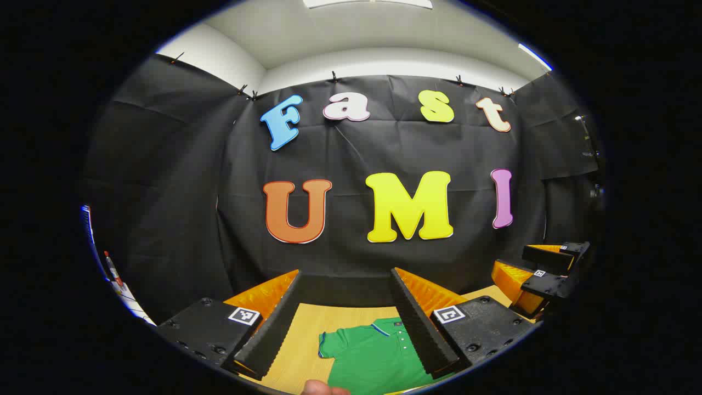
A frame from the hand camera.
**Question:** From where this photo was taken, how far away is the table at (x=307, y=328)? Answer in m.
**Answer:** I'd estimate 0.252m.

